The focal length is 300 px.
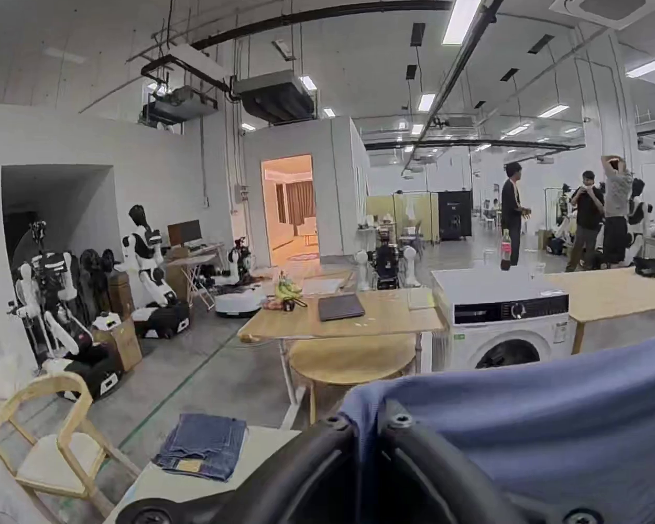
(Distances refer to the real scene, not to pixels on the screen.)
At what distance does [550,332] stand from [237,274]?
3.24 metres

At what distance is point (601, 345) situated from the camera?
1808mm

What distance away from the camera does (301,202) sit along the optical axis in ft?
21.69

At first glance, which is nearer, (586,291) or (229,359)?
(586,291)

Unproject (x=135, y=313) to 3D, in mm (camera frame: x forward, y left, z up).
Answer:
(3127, 2327, -589)

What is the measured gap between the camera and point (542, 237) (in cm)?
548.6

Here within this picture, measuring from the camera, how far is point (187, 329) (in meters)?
3.37

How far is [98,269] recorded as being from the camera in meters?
3.38

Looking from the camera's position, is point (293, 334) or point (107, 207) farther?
point (107, 207)

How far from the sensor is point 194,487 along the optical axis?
63.2 cm

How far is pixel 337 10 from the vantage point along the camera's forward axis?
2.68m

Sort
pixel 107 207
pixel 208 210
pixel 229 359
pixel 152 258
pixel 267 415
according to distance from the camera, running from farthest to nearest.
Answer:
1. pixel 208 210
2. pixel 107 207
3. pixel 152 258
4. pixel 229 359
5. pixel 267 415

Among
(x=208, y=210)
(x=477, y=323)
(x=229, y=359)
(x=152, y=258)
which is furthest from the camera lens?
(x=208, y=210)

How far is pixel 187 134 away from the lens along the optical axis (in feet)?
17.86

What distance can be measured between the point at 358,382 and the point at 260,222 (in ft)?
17.77

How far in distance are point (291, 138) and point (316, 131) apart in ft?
1.77

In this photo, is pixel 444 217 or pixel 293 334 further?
pixel 444 217

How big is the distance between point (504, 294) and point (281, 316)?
110.3cm

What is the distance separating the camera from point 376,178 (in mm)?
7482

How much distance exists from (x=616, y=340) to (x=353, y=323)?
2.59 m

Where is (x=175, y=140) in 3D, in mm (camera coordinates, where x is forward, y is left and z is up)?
(5131, 3022, 2376)

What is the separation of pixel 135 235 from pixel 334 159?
4.09 meters

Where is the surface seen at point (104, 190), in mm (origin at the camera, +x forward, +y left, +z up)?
(3826, 3556, 1132)
